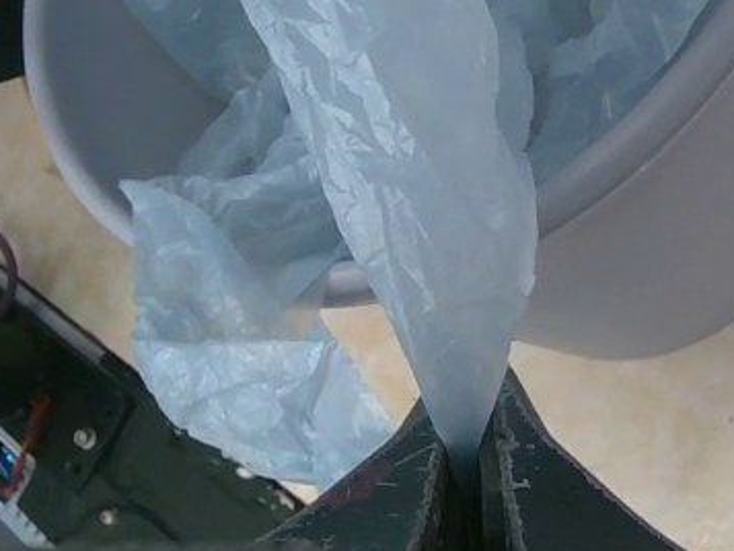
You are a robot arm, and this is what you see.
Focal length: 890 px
I'd like the distance from the camera to the point at (x=142, y=395). In cm, please. Leave out the unit. -> 59.5
Distance of the point at (x=576, y=510) from the lens? In cm, please. Leave out the unit. -> 8.4
For this image, determine the depth of the point at (x=377, y=334). In cm, please. Leave out the unit. -> 51.7
What's the range from the camera to the point at (x=420, y=290)? In cm, please. Leave out the unit. -> 12.3
Is it more than 77 cm from the camera to the point at (x=354, y=350)? (yes/no) -> no
What's the depth to the point at (x=665, y=366)? In cm, please. Leave out the unit. -> 42.6
Camera distance of the point at (x=295, y=377)? In cm, please. Leave out the unit. -> 16.6
